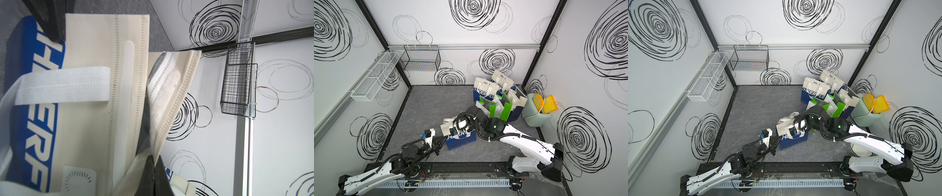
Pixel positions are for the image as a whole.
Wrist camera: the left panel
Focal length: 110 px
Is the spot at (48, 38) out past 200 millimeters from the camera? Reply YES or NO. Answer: NO.
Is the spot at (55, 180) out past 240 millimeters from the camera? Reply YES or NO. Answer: NO.
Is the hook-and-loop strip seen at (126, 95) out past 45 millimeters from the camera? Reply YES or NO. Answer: YES.
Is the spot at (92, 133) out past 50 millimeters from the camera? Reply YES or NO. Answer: YES.
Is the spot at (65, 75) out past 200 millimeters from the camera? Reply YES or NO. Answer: NO.
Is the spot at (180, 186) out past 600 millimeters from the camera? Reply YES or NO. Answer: NO.
